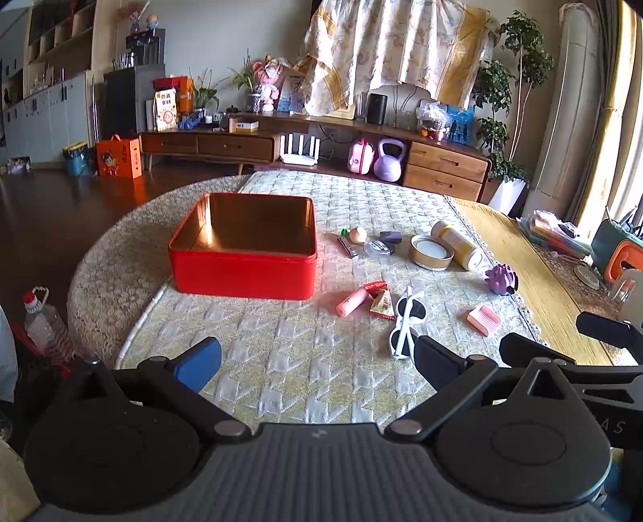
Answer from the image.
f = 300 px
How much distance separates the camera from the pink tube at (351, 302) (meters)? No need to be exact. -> 0.36 m
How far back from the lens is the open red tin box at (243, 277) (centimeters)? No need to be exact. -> 35 cm
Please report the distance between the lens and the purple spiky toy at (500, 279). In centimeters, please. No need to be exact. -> 40 cm
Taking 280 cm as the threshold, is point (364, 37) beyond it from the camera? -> Nope
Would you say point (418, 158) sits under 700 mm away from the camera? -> Nope
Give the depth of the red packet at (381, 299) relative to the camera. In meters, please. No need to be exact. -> 0.36 m
